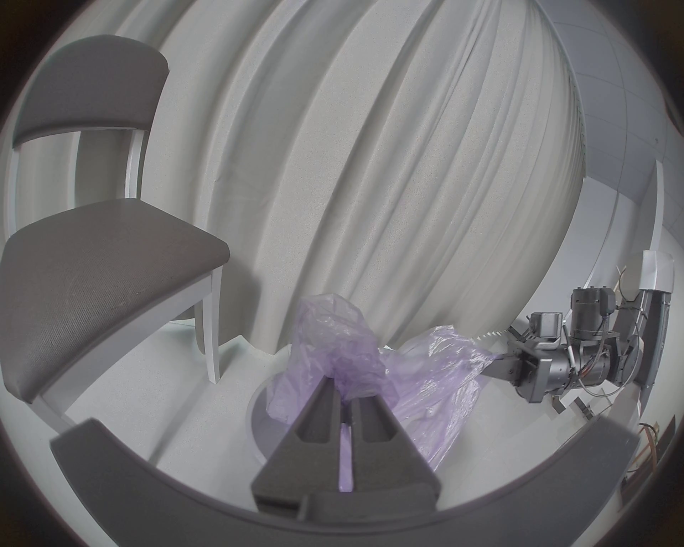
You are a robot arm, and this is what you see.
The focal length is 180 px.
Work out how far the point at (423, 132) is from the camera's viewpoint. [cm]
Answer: 33.7 cm.
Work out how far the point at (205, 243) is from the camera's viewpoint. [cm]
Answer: 25.3 cm.
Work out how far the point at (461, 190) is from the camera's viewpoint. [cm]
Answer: 46.9 cm.
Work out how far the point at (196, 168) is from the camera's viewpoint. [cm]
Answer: 33.3 cm.
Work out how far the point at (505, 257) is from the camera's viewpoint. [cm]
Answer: 84.0 cm.
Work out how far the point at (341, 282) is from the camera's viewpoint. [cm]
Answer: 51.6 cm.
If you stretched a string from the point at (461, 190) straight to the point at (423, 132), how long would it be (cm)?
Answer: 22.9 cm.
